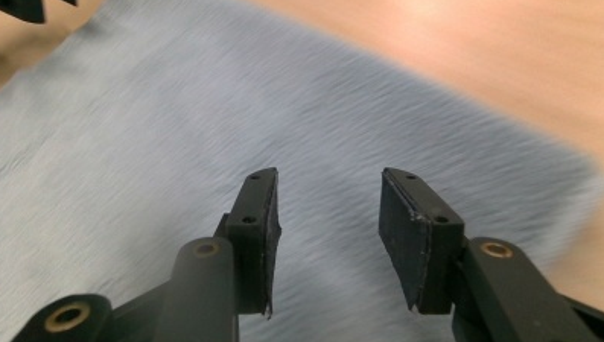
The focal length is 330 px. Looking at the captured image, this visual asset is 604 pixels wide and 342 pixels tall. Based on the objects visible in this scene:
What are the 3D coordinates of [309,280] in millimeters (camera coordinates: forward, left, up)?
(142, -3, -47)

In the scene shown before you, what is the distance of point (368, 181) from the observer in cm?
16.1

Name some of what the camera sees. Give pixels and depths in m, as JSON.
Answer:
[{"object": "towel", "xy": [168, 107], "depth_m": 0.226}]

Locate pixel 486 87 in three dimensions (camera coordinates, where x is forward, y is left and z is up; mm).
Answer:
(177, -98, 45)

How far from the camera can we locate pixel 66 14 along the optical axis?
34.8 cm

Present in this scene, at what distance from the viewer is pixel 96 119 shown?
9.37 inches

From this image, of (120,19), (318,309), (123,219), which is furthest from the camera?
(120,19)

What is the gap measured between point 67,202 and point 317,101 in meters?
0.165

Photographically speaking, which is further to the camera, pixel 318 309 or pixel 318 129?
pixel 318 129

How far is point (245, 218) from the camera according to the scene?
7.5 cm

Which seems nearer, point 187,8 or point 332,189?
point 332,189

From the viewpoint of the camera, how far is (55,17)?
34.9 centimetres

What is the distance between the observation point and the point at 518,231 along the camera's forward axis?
13.4cm

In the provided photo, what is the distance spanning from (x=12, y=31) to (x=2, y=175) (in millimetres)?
224

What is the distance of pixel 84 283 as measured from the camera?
0.167 metres

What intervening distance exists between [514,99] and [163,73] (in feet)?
0.756

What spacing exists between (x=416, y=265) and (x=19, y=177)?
26.7 centimetres

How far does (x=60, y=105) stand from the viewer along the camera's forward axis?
258mm
